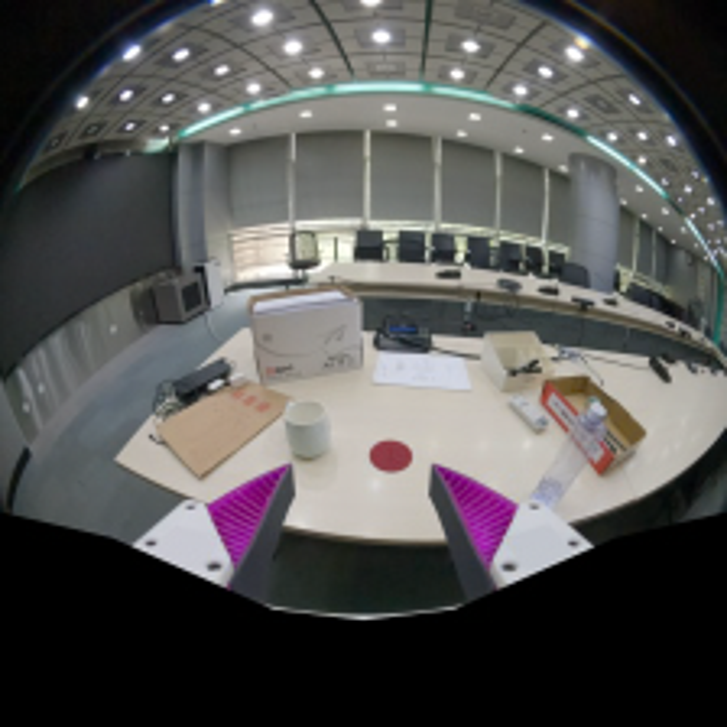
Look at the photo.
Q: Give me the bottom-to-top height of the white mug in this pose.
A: Its top is 9.9 cm up.
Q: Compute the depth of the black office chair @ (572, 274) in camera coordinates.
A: Somewhere near 280.4 cm.
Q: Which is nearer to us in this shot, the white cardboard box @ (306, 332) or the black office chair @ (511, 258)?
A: Going with the white cardboard box.
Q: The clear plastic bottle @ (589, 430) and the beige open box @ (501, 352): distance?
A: I'd say 56.4 cm.
